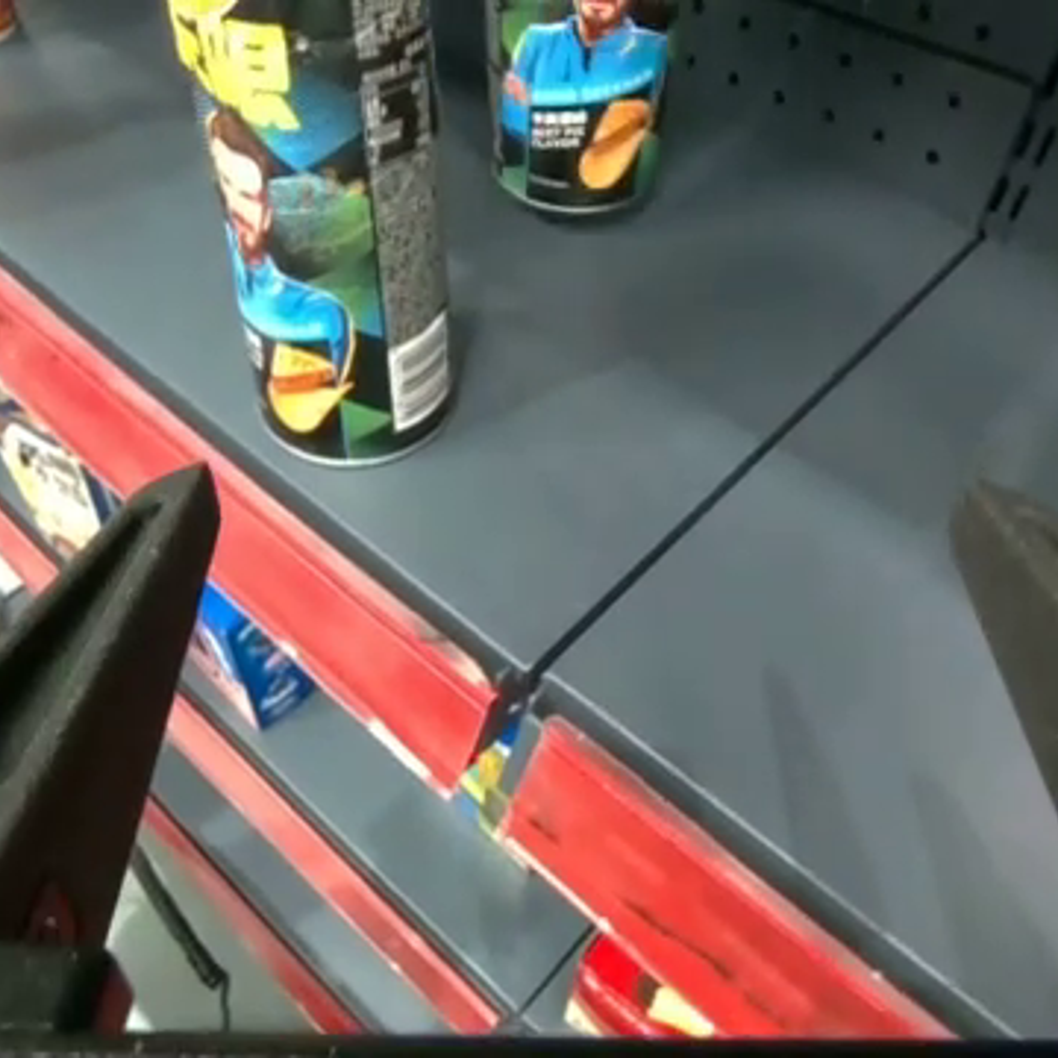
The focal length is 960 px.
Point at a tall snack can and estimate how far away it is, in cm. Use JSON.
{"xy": [312, 69], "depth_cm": 21.7}
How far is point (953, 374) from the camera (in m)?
0.348
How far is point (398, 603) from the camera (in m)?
0.285
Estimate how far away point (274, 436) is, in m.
0.323
